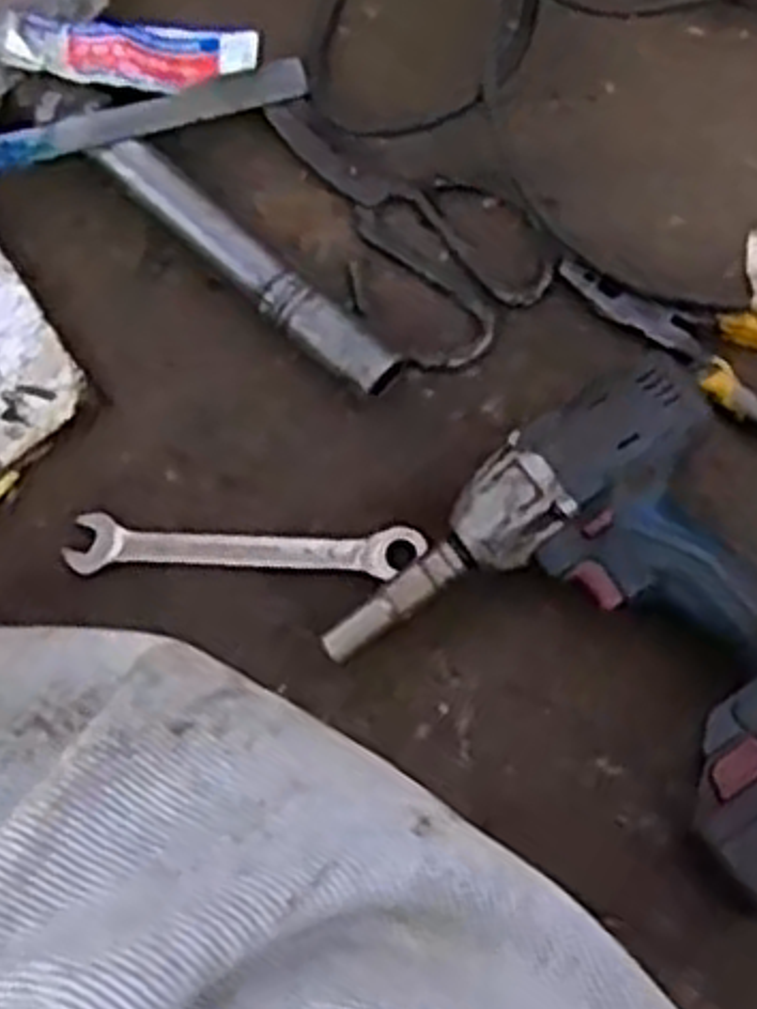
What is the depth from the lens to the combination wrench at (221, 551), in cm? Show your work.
Edge pixels: (70, 544), (426, 553)
True span across the view ≈ 17.7 cm
Apparent span = sqrt((426 - 70)^2 + (553 - 544)^2) = 356 px
Focal length ≈ 1360 px
Distance from the camera = focal length * true span / apparent span = 1360 * 17.7 / 356 = 67.6 cm
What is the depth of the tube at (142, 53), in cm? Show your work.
Edge pixels: (0, 43), (258, 66)
True span across the view ≈ 14.1 cm
Apparent span = sqrt((258 - 0)^2 + (66 - 43)^2) = 259 px
Distance from the camera = focal length * true span / apparent span = 1360 * 14.1 / 259 = 74.0 cm
